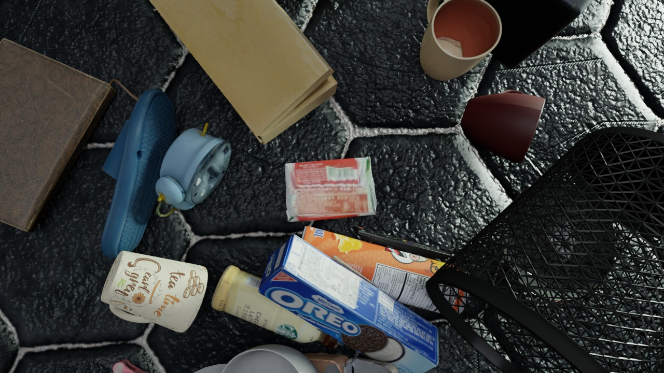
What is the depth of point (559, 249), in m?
0.588
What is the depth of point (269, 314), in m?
0.560
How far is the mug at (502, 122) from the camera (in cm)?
62.8
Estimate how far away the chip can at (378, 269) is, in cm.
59.6
